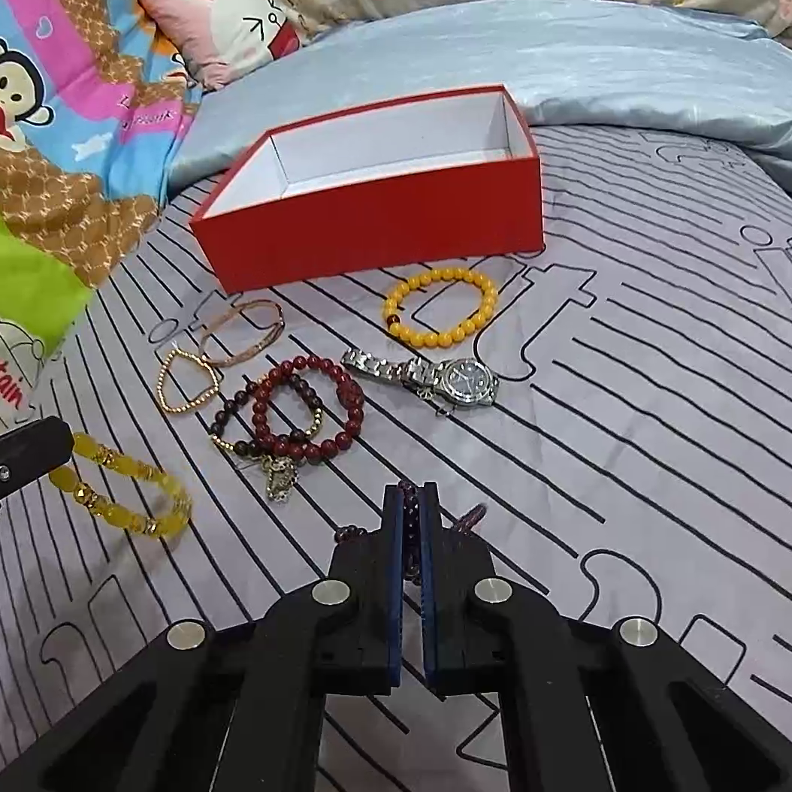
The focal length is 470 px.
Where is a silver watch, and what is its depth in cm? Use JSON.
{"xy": [460, 380], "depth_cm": 22.2}
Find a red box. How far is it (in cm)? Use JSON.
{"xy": [427, 176], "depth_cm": 24.3}
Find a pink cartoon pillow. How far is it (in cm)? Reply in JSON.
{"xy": [227, 28], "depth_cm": 73.6}
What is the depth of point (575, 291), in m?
0.252
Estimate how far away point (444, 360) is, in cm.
24.3
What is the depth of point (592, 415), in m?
0.201
